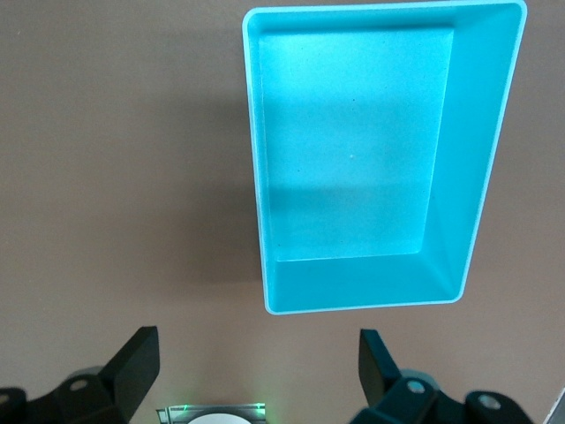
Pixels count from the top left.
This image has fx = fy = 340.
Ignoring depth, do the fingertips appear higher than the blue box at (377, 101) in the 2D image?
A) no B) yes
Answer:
A
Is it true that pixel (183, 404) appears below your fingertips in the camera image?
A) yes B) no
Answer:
A
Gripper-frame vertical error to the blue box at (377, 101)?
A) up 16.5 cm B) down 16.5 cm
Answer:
A
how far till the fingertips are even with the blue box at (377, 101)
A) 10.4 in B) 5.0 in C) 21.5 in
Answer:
A
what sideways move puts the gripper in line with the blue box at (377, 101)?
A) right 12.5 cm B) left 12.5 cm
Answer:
A
